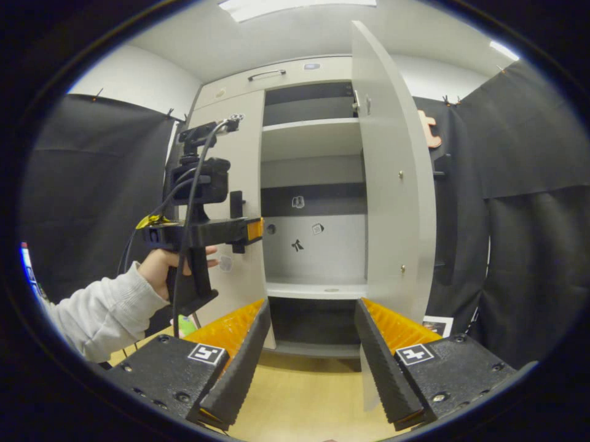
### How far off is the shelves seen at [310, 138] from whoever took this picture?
Around 30.3 centimeters

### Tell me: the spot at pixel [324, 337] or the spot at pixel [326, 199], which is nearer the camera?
The spot at pixel [324, 337]

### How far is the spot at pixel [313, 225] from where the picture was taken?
Around 42.0 centimeters

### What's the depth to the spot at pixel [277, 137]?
Around 29.6 centimeters

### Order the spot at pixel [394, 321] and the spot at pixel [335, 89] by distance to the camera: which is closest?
The spot at pixel [394, 321]

